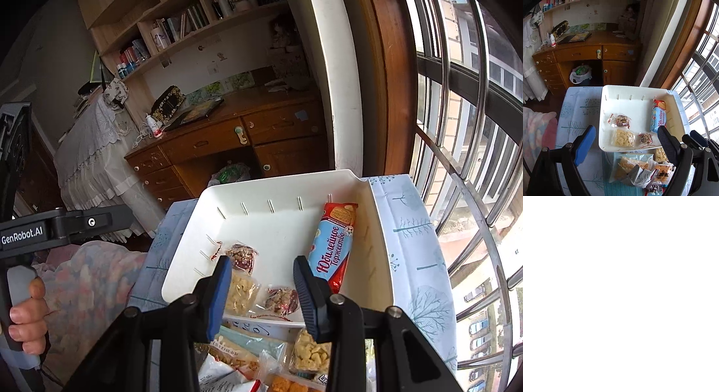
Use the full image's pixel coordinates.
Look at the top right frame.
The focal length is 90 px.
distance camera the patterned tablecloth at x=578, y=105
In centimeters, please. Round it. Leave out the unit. 40
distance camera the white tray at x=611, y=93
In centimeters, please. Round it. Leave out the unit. 40
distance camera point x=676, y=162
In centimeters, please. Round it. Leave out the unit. 6
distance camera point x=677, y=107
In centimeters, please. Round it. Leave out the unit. 34
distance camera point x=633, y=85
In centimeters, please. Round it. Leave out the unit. 101
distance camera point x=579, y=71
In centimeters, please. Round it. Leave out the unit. 115
